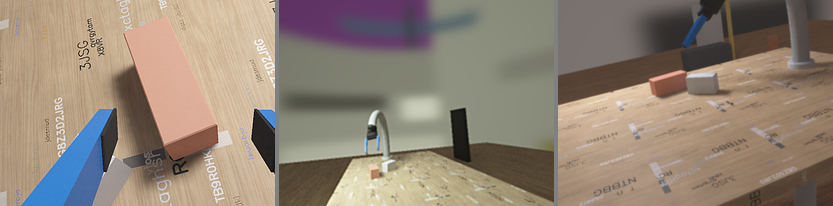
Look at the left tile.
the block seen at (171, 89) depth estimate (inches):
10.0
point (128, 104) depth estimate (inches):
12.6
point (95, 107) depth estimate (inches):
13.0
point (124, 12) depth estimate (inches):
14.7
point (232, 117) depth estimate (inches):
11.2
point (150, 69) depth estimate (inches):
10.5
